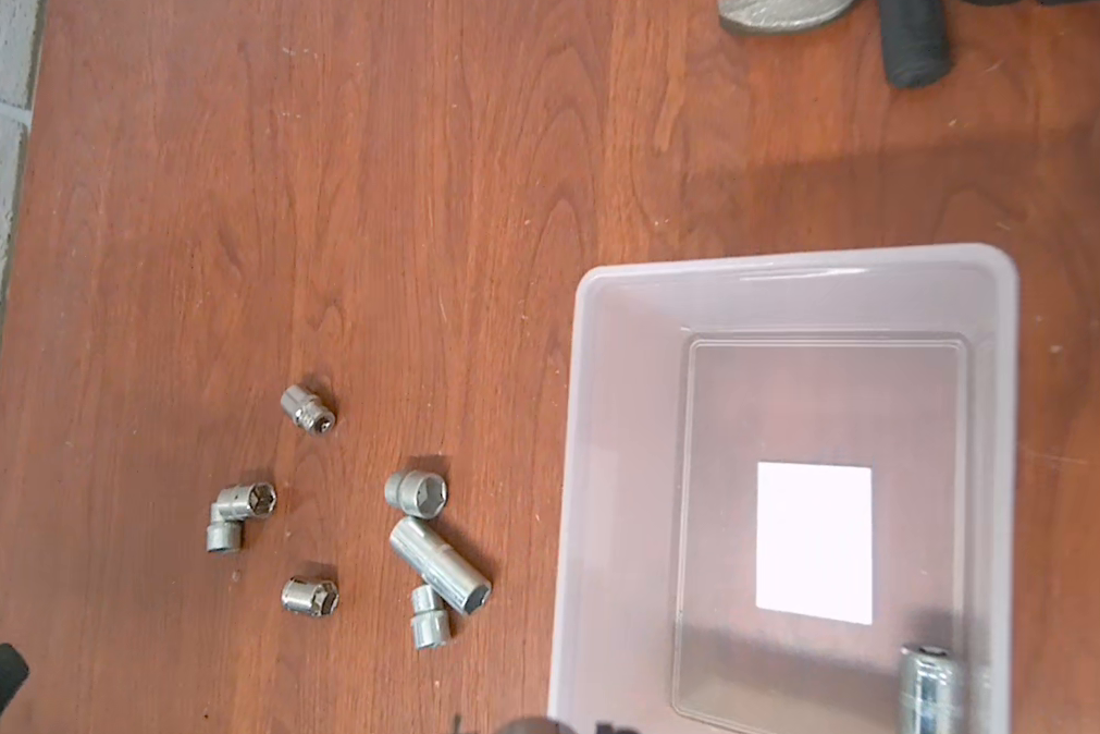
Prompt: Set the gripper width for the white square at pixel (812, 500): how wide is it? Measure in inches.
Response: around 1.4 in

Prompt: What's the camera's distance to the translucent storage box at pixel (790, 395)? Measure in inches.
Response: around 9.8 in

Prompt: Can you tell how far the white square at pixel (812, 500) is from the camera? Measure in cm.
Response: around 24.2 cm

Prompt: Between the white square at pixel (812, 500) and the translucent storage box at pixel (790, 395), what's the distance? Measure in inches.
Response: around 1.3 in

